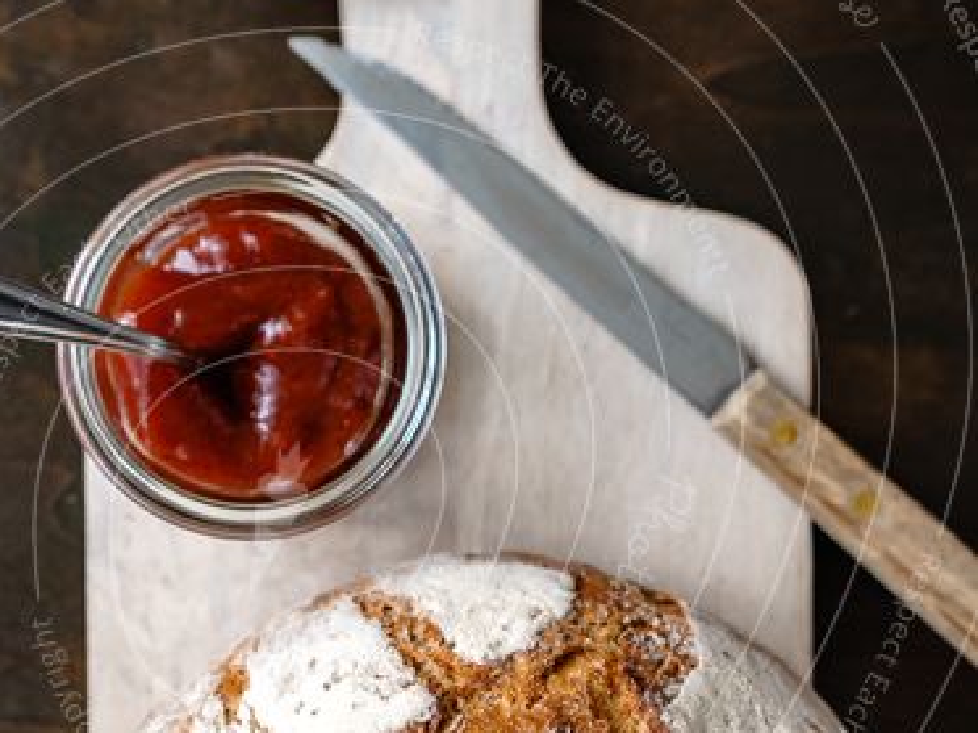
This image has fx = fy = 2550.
The camera's distance to the glass jar at (382, 269) comes out to 635mm.
Seen from the camera, the bread knife at (674, 348) lies at a depth of 652mm.
A straight line from the glass jar at (382, 269) to the white wooden cutting board at (513, 345) would be 46mm long.
The estimated distance from point (763, 148) to the bread knife at (674, 348) is 71mm.
